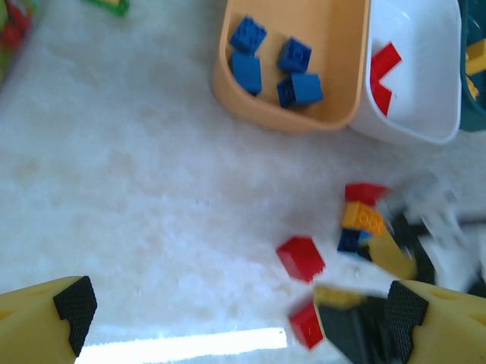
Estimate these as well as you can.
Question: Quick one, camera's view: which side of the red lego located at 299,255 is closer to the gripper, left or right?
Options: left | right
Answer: left

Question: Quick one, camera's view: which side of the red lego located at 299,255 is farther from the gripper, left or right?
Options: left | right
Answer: right

